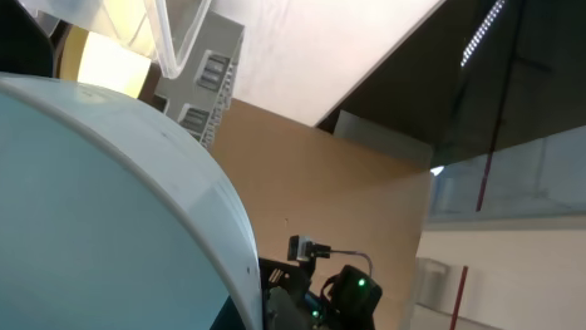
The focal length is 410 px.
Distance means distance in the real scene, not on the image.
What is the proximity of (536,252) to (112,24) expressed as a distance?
278.7cm

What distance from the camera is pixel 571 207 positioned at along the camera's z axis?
230.9 cm

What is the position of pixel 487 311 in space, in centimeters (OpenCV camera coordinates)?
(127.5, 97.1, 281.6)

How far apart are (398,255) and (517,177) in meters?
1.778

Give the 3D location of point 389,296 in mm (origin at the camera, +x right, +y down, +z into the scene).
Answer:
(272, 377, 1195)

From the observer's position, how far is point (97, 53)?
0.347 meters

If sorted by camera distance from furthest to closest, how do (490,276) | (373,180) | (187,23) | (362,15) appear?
(490,276) > (373,180) > (362,15) > (187,23)

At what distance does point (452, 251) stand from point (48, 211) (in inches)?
130.76

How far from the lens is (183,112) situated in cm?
60.9

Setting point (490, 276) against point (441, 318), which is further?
point (441, 318)

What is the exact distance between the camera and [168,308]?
133mm

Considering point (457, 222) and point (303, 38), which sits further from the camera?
point (457, 222)

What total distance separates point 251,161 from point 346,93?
355 mm

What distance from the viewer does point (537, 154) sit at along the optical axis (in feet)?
8.296

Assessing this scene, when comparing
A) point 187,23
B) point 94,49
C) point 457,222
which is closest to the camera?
point 187,23

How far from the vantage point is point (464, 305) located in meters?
3.011

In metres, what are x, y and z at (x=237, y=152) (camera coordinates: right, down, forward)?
(-0.162, -0.036, 1.174)

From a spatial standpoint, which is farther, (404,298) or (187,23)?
(404,298)

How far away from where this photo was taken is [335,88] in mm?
963

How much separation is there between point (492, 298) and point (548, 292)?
1.388 feet

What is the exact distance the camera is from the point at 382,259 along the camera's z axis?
3.985 feet

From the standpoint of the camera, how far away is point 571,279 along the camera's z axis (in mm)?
2290

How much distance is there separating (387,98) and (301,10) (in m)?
0.988
